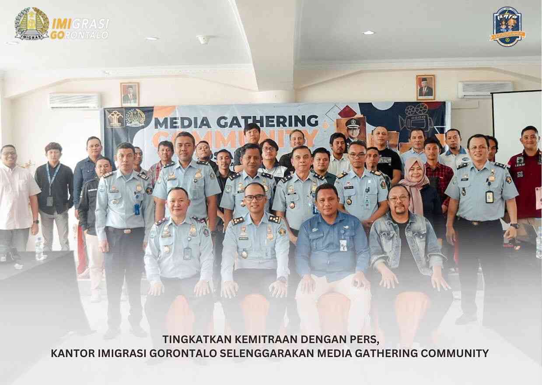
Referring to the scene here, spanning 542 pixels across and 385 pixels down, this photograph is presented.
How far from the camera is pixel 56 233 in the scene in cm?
376

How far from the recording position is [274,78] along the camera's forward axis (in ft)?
16.4

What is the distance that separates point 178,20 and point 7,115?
1.70 metres

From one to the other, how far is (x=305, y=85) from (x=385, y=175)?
2.16 metres

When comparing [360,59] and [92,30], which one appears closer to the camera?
[92,30]

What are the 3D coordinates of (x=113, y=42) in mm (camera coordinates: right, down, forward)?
(-1454, -1381, 4492)

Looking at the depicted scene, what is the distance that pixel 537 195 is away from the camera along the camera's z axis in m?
3.68

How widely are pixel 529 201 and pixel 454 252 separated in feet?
2.32

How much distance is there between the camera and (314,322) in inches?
120

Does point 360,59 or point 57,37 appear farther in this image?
point 360,59

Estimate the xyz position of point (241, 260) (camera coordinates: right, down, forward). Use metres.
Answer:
(-0.19, 0.43, 3.08)

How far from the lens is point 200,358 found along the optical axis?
117 inches

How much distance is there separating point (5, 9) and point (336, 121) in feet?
10.8

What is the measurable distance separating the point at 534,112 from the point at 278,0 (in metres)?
3.06

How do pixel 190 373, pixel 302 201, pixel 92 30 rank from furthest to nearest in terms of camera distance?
pixel 92 30
pixel 302 201
pixel 190 373

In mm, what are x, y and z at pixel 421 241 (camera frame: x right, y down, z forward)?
(963, 315, 3133)

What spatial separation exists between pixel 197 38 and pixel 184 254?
91.8 inches

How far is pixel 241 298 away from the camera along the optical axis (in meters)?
3.03

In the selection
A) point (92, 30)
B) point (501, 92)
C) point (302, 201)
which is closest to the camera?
point (302, 201)

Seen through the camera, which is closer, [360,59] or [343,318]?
[343,318]

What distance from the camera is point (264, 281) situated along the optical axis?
3.03 meters

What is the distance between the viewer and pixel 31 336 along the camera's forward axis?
304 cm

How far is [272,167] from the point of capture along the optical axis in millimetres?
3707
